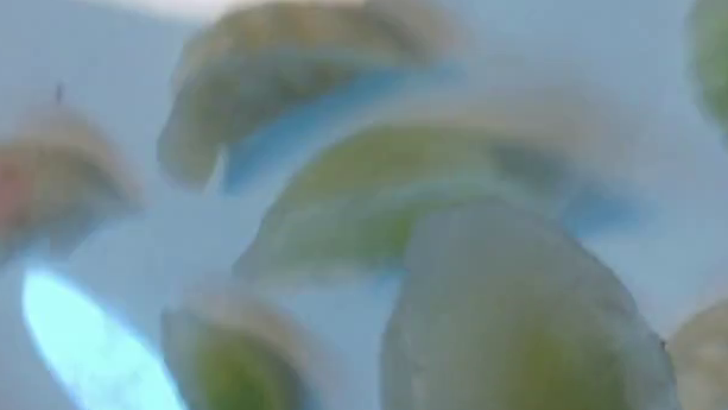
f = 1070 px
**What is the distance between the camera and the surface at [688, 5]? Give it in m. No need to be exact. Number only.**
0.19

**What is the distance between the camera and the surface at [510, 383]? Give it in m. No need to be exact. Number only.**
0.10

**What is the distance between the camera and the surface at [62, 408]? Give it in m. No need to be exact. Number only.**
0.25

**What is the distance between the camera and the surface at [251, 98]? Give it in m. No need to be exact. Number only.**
0.22

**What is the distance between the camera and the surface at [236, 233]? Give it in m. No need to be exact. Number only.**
0.23

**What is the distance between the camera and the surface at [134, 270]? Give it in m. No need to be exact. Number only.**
0.24

